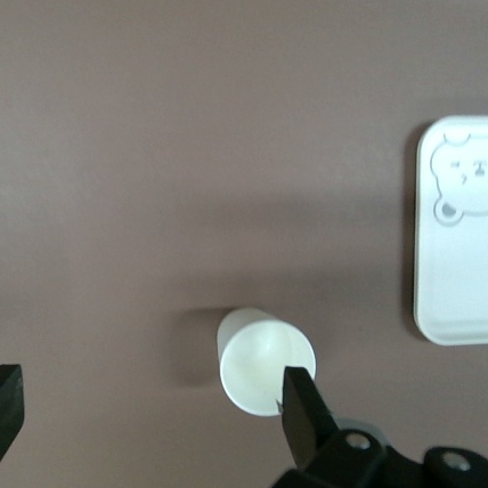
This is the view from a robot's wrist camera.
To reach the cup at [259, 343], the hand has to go right.
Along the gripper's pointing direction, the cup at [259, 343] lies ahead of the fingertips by 19 cm.
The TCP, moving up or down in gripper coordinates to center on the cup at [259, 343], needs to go 5 cm down.
